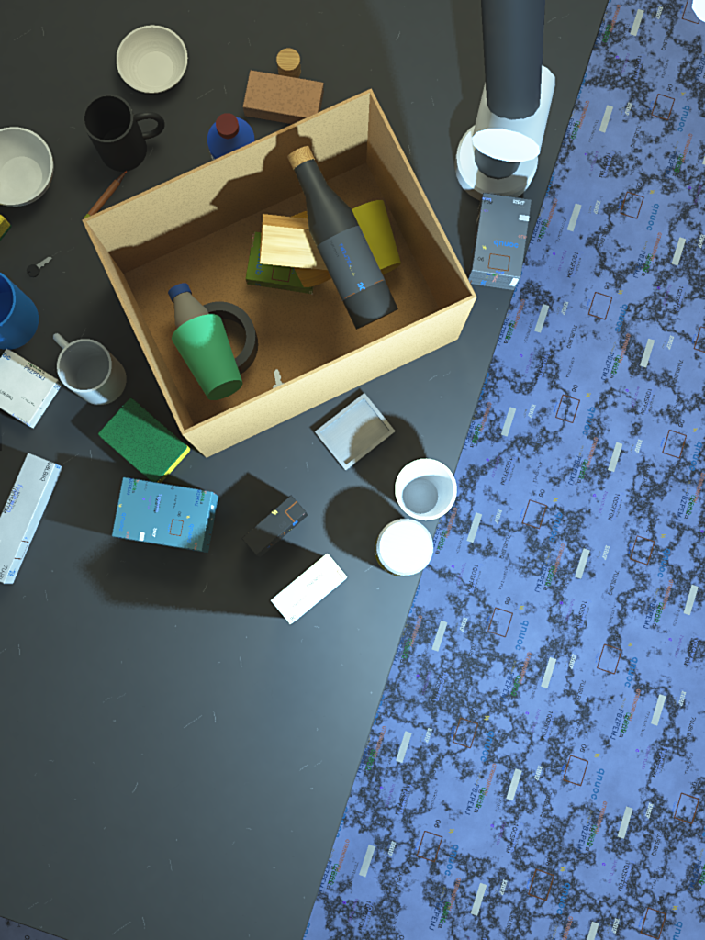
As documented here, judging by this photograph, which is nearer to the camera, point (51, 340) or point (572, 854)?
point (51, 340)

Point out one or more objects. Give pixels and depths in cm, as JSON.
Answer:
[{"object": "box", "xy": [308, 588], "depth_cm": 127.3}, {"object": "bowl", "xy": [23, 166], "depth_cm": 152.5}]

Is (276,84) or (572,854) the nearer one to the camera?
(276,84)

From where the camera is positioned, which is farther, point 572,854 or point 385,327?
point 572,854

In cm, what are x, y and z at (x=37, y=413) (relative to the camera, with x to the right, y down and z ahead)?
(-44.5, -8.0, 146.6)

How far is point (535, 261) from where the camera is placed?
2.285 meters

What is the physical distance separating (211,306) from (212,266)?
3.42 inches

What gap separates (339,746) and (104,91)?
1014 millimetres

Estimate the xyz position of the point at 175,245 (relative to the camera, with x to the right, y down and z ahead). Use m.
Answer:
(-0.255, -0.324, 1.497)

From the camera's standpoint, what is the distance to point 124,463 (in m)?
1.480

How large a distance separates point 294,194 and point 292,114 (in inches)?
4.49

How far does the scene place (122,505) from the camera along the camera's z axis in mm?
1403

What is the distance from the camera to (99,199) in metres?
1.514

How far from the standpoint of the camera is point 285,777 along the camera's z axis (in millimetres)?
1432

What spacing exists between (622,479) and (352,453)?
0.950 m

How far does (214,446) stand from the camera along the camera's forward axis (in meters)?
1.429

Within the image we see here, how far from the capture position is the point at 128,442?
57.15 inches

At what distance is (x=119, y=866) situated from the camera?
4.648 feet
